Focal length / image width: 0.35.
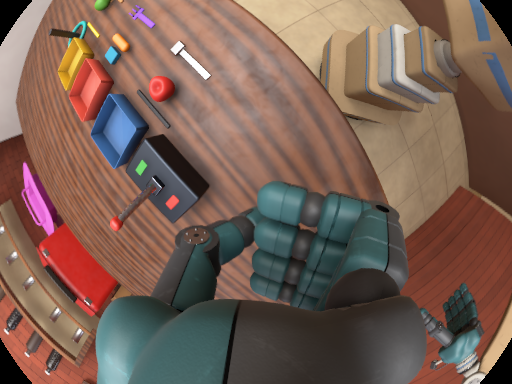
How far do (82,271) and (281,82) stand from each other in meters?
1.382

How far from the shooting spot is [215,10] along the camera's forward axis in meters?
0.218

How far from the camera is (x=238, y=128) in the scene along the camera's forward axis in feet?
1.062

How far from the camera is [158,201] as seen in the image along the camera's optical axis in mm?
323

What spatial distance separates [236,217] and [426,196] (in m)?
1.881

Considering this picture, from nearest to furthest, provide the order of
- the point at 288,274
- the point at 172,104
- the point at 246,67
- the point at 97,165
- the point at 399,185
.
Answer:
the point at 288,274 → the point at 246,67 → the point at 172,104 → the point at 97,165 → the point at 399,185

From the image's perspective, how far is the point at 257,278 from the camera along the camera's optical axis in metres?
0.142

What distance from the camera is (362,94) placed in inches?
23.56

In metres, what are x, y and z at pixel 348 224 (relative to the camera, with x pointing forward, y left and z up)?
(0.087, -0.051, -0.018)

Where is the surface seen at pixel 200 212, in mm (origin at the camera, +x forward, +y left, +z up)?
(407, 132, -49)

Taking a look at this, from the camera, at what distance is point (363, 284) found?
0.131 ft

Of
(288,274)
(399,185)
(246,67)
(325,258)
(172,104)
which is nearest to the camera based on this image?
(325,258)

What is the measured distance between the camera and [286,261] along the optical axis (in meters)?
0.125

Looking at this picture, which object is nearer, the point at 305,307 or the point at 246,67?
the point at 305,307

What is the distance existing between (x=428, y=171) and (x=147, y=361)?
1.845m

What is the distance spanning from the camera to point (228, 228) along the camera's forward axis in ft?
0.424

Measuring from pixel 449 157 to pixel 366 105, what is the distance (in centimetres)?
125.6

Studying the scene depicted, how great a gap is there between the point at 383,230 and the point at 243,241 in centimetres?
9.8

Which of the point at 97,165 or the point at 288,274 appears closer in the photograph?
the point at 288,274

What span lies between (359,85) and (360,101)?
0.705ft

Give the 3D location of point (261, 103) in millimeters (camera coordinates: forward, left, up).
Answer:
(301, -10, 164)

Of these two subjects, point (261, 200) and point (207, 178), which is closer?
point (261, 200)

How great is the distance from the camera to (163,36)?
0.794ft
